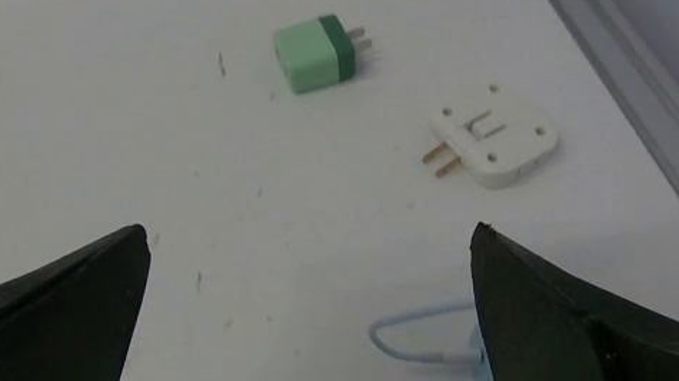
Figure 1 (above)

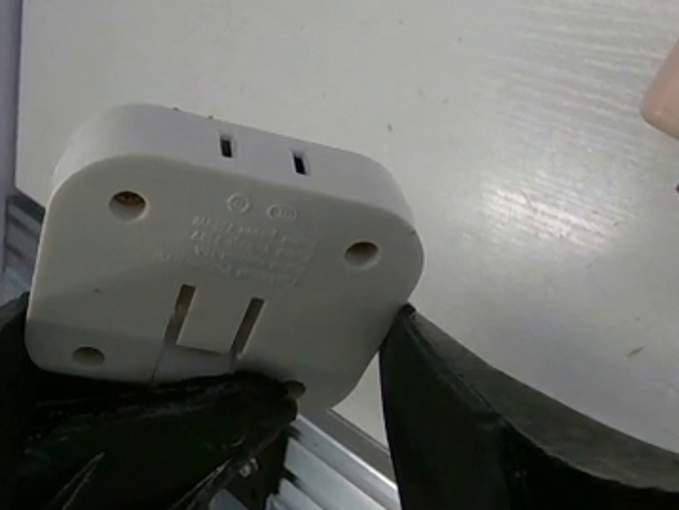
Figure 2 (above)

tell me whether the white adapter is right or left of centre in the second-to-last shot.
right
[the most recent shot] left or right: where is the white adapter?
left
